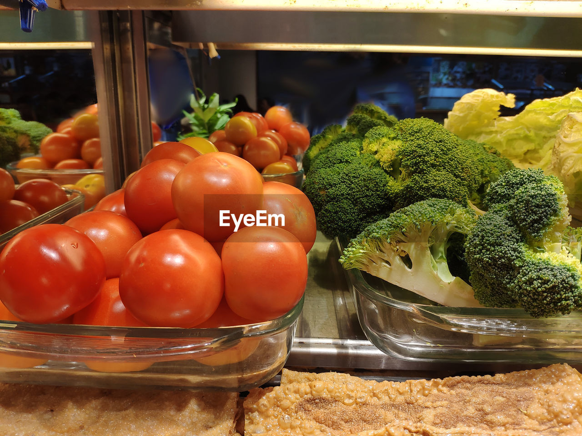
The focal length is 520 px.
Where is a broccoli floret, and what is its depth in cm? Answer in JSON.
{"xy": [416, 250], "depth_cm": 40.9}
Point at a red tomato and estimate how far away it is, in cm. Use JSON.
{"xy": [172, 279], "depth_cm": 31.2}
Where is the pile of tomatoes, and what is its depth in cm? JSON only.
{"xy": [264, 139], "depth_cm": 69.6}
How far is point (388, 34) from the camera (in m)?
0.545
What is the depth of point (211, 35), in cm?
55.2
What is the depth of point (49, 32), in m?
0.484
